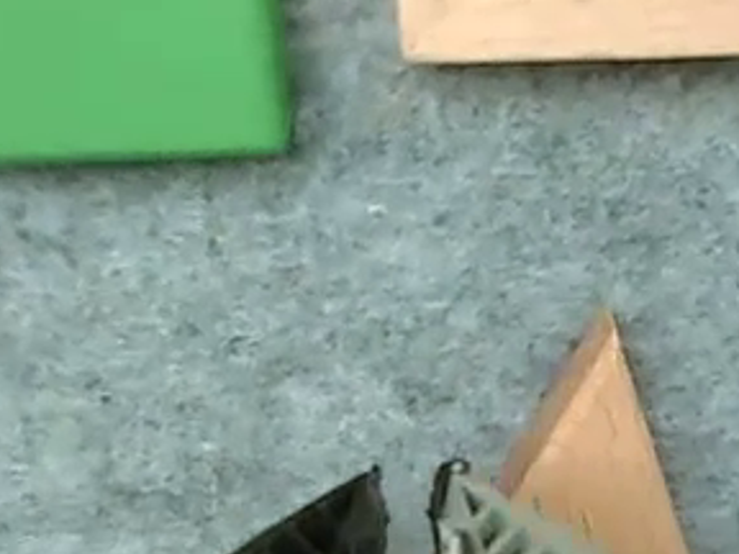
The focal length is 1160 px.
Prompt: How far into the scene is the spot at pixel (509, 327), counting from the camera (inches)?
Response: 5 inches.

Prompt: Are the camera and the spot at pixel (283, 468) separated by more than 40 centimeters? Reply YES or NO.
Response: NO.

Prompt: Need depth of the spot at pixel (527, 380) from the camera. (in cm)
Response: 14 centimeters.

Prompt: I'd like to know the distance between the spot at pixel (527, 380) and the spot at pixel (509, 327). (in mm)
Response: 8 millimeters.

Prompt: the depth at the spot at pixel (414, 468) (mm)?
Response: 145 millimeters.

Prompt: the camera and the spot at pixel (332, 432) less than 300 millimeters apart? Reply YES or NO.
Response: YES.

